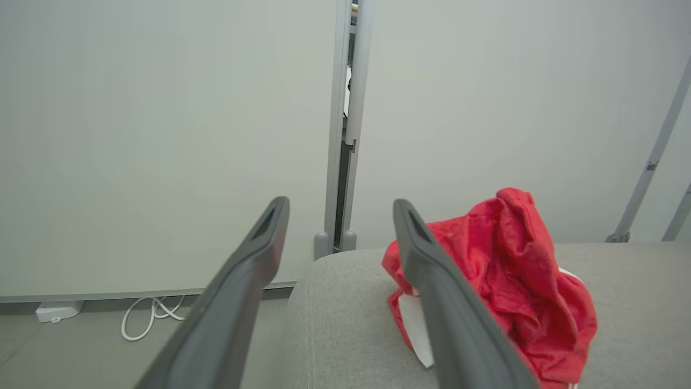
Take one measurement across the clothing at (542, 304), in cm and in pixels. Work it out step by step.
Physical span ≈ 16.0 cm
Endpoints: (475, 206), (584, 365)
Apparent span = sqrt((584 - 475)^2 + (365 - 206)^2) = 193 px
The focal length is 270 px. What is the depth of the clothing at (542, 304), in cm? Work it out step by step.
Depth = focal length * physical span / apparent span = 270 * 16.0 / 193 = 22.4 cm
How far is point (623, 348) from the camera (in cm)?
27.4
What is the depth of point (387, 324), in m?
0.307
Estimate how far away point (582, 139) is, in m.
0.778
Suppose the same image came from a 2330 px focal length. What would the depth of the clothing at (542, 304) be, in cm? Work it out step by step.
Depth = focal length * physical span / apparent span = 2330 * 16.0 / 193 = 193.2 cm
